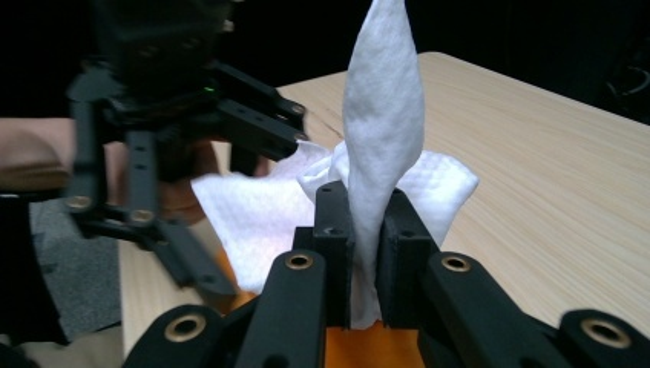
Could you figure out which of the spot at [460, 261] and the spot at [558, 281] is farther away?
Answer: the spot at [558, 281]
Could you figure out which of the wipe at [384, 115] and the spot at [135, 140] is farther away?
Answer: the spot at [135, 140]
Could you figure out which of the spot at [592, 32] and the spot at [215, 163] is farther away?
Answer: the spot at [592, 32]
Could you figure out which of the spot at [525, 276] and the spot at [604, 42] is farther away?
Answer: the spot at [604, 42]
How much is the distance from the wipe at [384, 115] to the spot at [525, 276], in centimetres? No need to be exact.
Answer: around 24 centimeters
